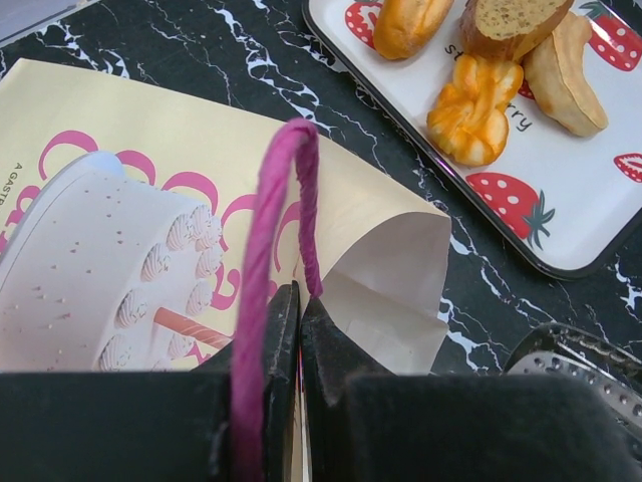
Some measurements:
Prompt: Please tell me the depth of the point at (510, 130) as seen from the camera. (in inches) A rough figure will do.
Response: 16 inches.

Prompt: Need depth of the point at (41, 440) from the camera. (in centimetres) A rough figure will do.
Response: 3 centimetres.

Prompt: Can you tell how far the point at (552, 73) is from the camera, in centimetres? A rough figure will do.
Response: 38 centimetres.

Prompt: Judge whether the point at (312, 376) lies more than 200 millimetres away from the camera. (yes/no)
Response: No.

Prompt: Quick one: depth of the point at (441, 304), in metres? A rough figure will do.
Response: 0.35 metres.

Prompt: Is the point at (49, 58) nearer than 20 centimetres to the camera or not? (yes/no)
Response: No.

